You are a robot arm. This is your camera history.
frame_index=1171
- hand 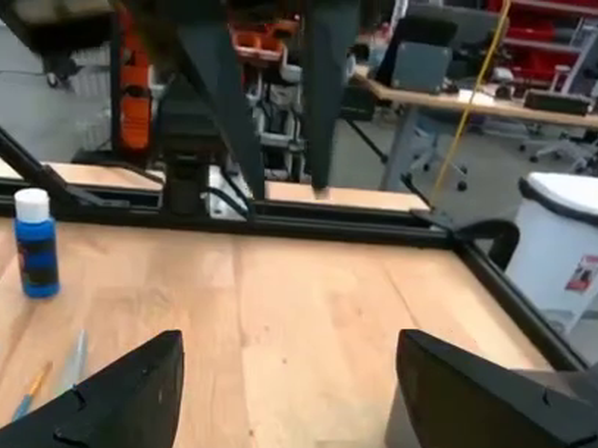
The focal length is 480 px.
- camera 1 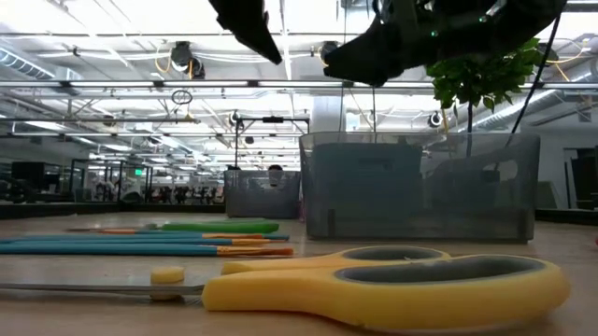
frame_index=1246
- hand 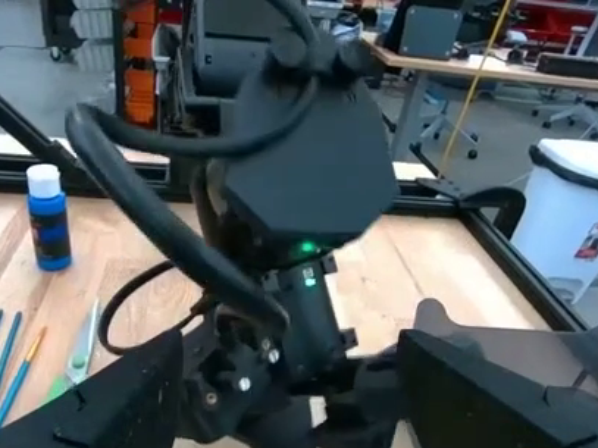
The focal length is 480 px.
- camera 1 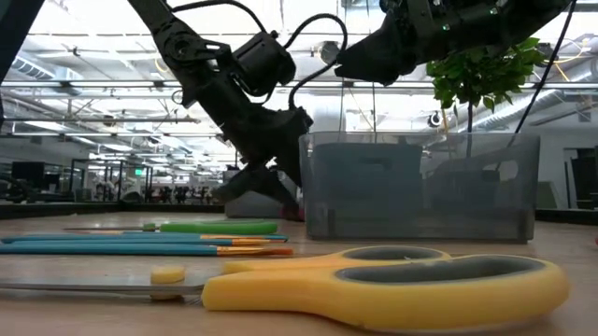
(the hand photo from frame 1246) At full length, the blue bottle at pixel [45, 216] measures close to ten centimetres.
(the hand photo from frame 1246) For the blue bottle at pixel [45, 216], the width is three centimetres.
